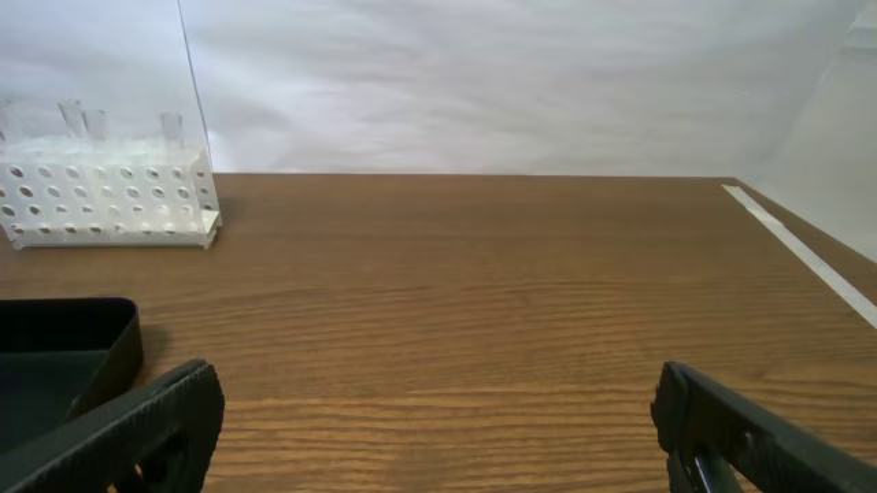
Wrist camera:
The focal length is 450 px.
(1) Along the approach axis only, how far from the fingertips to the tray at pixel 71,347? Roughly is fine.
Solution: 17 cm
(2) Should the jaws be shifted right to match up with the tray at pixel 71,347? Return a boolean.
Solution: false
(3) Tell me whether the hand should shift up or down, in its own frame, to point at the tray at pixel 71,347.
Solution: down
